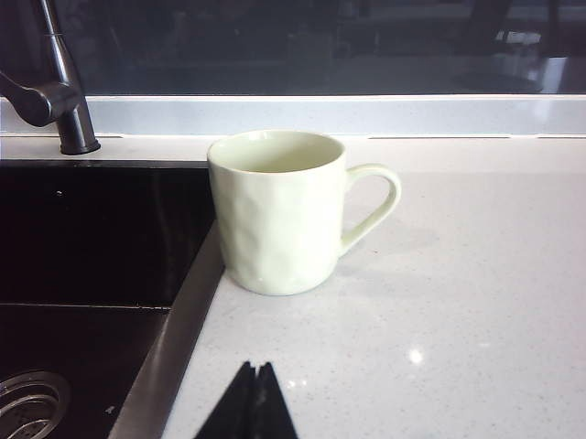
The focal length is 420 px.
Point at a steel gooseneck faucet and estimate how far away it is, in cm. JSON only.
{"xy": [55, 82], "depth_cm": 50.7}
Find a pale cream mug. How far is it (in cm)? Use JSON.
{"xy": [276, 215], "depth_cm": 24.2}
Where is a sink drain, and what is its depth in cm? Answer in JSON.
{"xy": [27, 402], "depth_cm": 21.9}
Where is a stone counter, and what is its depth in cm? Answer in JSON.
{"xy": [439, 312], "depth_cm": 26.4}
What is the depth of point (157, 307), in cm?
28.3
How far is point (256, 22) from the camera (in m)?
0.551
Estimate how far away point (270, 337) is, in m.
0.244
